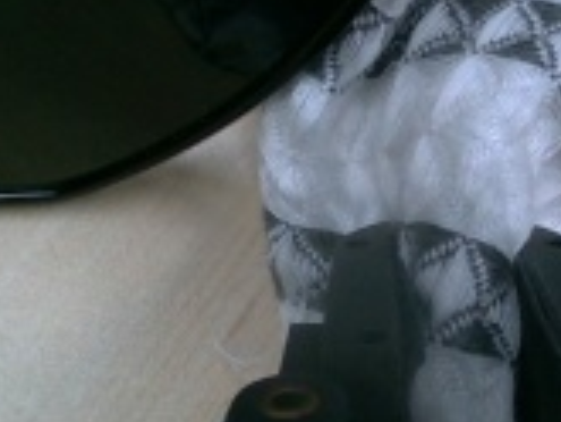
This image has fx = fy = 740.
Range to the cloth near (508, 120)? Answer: approximately 8.5cm
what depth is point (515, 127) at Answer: approximately 8.5cm
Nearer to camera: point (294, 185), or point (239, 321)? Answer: point (294, 185)
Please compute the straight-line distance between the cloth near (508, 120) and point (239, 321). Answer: approximately 5.6cm
